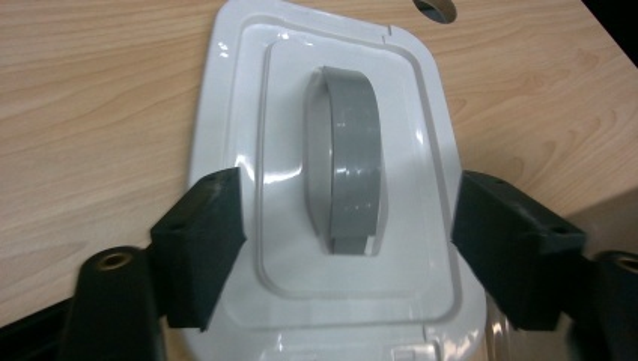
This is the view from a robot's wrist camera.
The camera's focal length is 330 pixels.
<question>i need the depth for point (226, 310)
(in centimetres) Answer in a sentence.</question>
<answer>Seen from the camera, point (226, 310) lies at a depth of 15.7cm.</answer>
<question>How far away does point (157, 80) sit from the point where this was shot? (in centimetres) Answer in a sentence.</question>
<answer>The camera sees point (157, 80) at a depth of 19.1cm.</answer>
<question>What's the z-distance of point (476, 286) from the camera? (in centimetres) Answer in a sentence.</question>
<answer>Point (476, 286) appears at a camera distance of 19.2cm.</answer>
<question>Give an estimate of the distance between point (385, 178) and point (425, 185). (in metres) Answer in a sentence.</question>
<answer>The direct distance between point (385, 178) and point (425, 185) works out to 0.030m.</answer>
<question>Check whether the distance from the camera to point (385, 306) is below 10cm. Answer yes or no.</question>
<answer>No.</answer>
